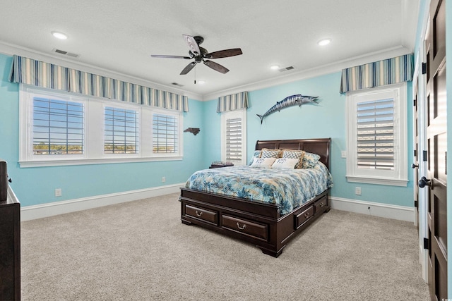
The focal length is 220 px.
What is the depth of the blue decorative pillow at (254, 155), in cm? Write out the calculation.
Endpoints: (257, 150), (249, 165)
Physical span ≈ 36.4 cm
Apparent span = √((257 - 249)² + (165 - 150)²) = 17 px
Distance from the camera = focal length × physical span / apparent span = 220 × 36.4 / 17 = 471.1 cm
